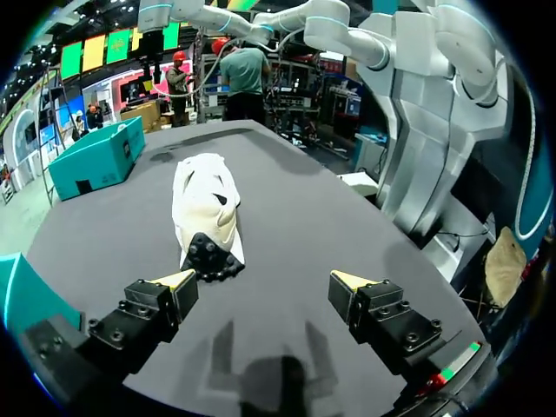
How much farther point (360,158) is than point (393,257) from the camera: 0.91 meters.
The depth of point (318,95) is 2.48 meters.
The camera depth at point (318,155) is 2.71 meters.
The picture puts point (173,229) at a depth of 0.29 meters.
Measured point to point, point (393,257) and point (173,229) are 0.40 meters apart.
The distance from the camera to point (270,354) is 0.15 meters.
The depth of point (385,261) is 0.27 meters.
